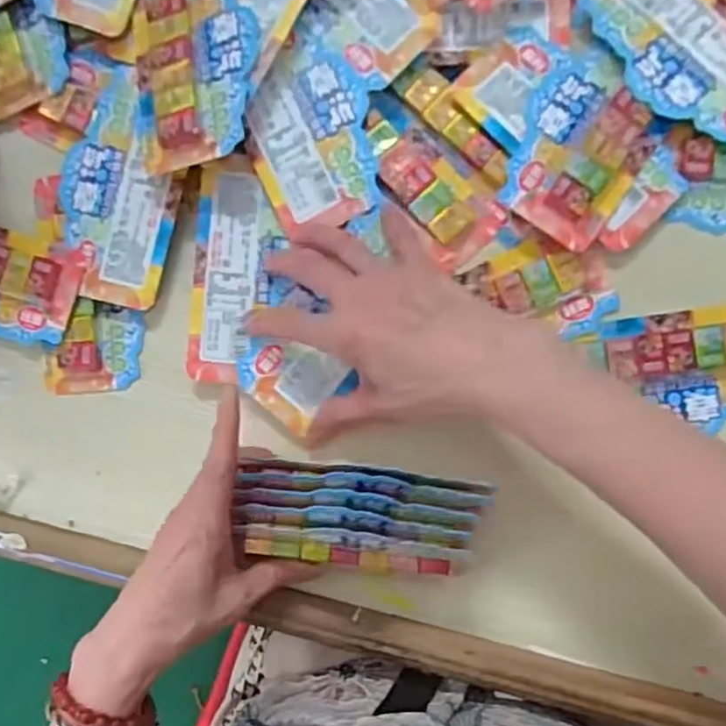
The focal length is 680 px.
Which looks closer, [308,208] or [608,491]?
[608,491]

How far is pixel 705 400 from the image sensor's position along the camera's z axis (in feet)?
1.48

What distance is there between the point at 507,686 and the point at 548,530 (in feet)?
0.33

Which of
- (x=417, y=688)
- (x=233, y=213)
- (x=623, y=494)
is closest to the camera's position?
(x=623, y=494)

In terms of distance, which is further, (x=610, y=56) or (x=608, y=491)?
(x=610, y=56)

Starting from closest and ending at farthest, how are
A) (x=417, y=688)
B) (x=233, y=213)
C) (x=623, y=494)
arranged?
1. (x=623, y=494)
2. (x=417, y=688)
3. (x=233, y=213)

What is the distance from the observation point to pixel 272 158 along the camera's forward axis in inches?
17.77

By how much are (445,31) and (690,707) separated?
438mm

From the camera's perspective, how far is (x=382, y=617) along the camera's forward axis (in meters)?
0.40

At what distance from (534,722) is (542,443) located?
18.0 centimetres

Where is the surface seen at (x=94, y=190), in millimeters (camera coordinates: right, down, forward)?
(-175, -107, 442)

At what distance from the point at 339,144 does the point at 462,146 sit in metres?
0.08

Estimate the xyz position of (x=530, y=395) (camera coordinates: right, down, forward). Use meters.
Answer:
(0.080, 0.019, 0.351)

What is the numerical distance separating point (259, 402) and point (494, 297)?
159 mm

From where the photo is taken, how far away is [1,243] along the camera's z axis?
0.43 m

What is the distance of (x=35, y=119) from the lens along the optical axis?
46.4 cm

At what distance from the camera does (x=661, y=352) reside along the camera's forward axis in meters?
0.45

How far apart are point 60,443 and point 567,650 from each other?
351mm

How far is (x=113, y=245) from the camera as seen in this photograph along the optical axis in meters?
0.44

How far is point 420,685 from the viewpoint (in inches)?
16.14

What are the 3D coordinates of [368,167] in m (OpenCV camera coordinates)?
(-0.001, -0.115, 0.452)

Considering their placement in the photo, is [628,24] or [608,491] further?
[628,24]

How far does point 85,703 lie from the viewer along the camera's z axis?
312 millimetres
